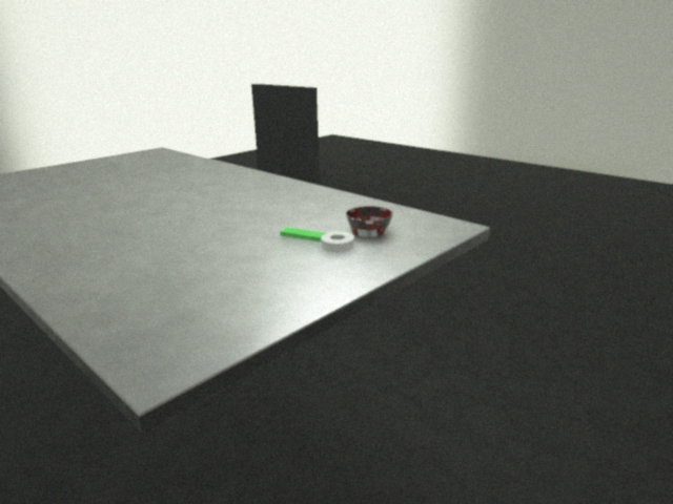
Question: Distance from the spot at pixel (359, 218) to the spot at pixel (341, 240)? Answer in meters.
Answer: 0.147

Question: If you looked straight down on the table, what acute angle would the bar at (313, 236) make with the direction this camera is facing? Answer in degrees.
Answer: 65

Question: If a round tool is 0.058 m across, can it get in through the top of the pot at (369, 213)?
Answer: yes

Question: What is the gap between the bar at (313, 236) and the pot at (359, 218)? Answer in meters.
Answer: 0.055

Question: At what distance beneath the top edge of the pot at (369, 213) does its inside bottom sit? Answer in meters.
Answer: 0.039

